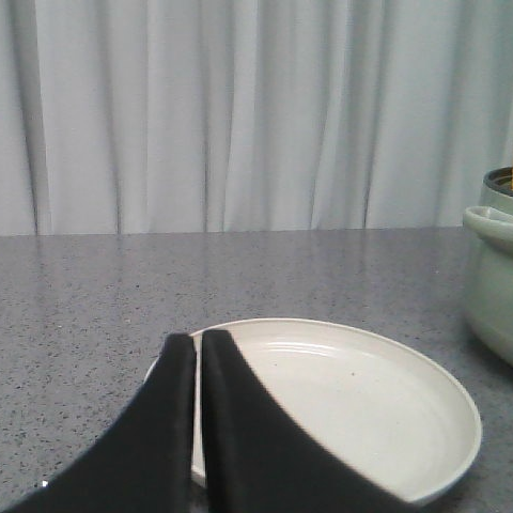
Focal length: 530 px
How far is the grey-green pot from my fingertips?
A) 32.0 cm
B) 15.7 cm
A
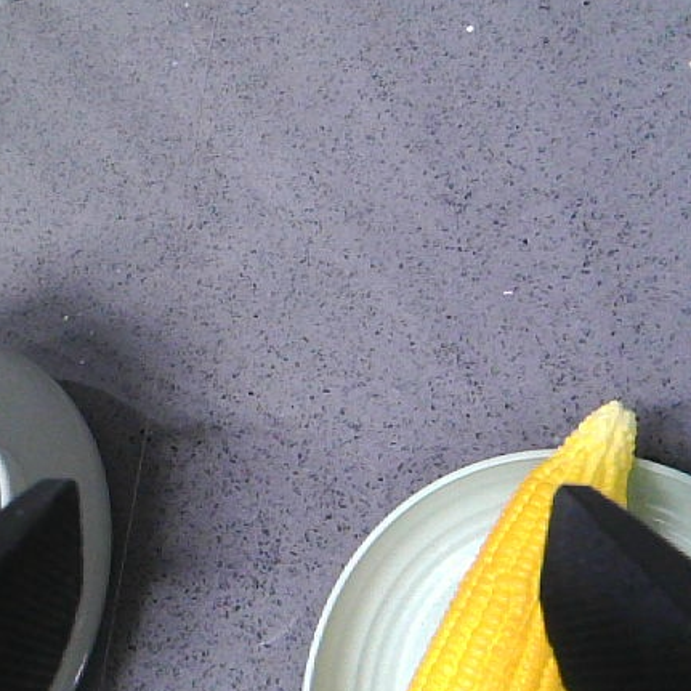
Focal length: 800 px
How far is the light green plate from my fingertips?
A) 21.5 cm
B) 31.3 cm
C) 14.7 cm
A
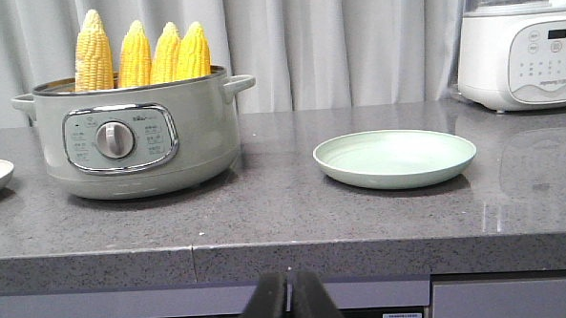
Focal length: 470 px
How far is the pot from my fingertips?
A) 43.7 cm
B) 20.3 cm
A
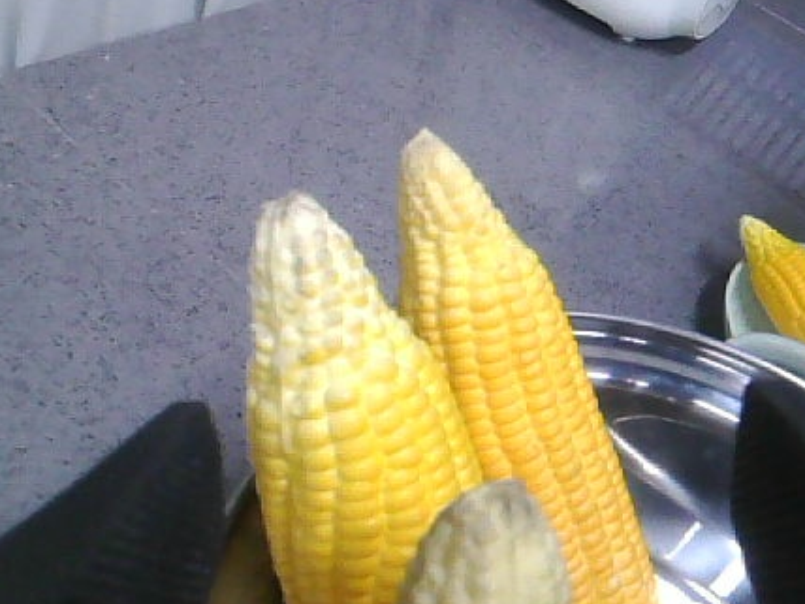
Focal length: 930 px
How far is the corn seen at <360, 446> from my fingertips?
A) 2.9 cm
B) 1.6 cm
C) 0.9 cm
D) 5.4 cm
D
